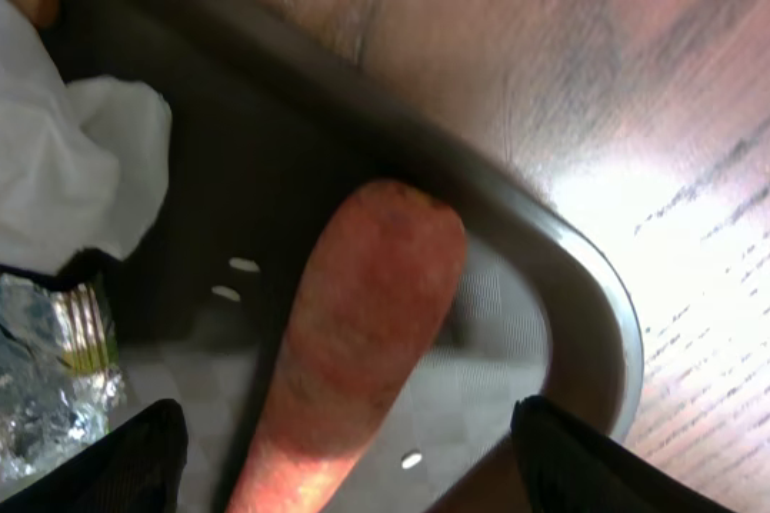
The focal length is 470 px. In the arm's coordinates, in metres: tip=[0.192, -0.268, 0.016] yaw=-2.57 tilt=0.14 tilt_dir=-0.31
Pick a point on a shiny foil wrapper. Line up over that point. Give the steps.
Shiny foil wrapper: pixel (6, 377)
Going straight down, the gripper lands at: (346, 422)
Error right in the picture ≈ -0.089 m
Error up in the picture ≈ -0.006 m (measured in the arm's xy plane; from this camera angle, the point appears above the landing spot)
Picture right, in the arm's axes = (cos(yaw), sin(yaw)) = (cos(-2.57), sin(-2.57)) = (-0.841, -0.541)
Picture up, in the arm's axes = (-sin(yaw), cos(yaw)) = (0.541, -0.841)
Move = error right × picture right + error up × picture up = -0.089 × (-0.841, -0.541) + (-0.006) × (0.541, -0.841) = (0.072, 0.053) m
Target = tip + move = (0.192, -0.268) + (0.072, 0.053) = (0.264, -0.215) m
Distance to move = √(0.072² + 0.053²) = 0.089 m
Lined up before the move (within 0.02 m)? 0.089 ≥ 0.02, so no
